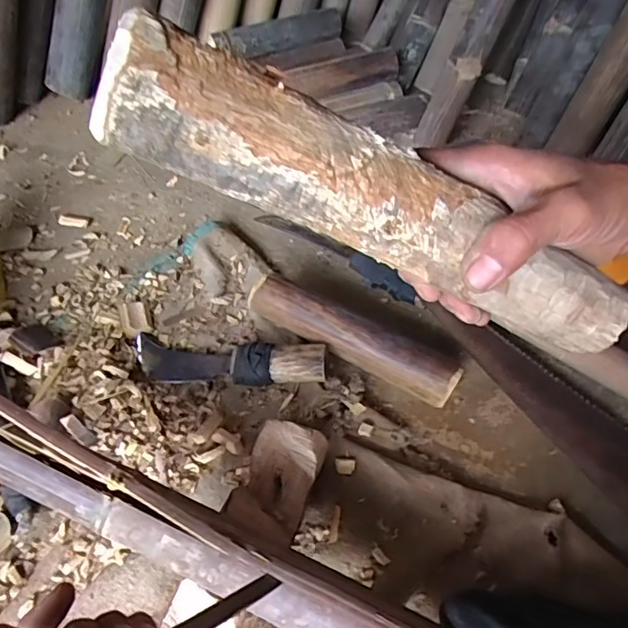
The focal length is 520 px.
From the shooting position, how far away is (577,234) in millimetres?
269

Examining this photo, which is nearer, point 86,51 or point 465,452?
point 465,452

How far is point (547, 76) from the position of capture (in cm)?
90.2

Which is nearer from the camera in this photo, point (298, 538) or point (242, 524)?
point (242, 524)

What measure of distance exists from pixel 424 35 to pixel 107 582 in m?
0.995

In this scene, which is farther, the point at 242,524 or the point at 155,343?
the point at 155,343

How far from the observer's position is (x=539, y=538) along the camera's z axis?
1.670 feet

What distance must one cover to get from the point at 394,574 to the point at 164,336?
15.01 inches

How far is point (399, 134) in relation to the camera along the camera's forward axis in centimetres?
93.2

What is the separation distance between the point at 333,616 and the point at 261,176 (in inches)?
13.33

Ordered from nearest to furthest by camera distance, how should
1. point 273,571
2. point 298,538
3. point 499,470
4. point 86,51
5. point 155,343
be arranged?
point 273,571 → point 298,538 → point 499,470 → point 155,343 → point 86,51

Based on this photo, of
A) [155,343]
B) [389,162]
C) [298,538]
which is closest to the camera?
[389,162]

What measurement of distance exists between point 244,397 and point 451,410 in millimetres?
244

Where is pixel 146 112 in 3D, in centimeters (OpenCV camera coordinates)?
(-7.0, -8.5, 21.9)

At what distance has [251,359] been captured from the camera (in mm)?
599

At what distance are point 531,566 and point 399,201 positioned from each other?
0.416 m

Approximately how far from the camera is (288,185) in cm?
24.8

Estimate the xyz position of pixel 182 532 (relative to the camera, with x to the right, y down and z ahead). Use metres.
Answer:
(-0.105, 0.175, 0.418)

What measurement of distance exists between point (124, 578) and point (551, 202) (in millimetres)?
477

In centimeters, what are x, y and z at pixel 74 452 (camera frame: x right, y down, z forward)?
(-17.7, 10.3, 38.6)

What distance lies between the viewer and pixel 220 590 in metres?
0.417

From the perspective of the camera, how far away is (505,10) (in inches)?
28.45

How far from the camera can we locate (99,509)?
0.423 meters
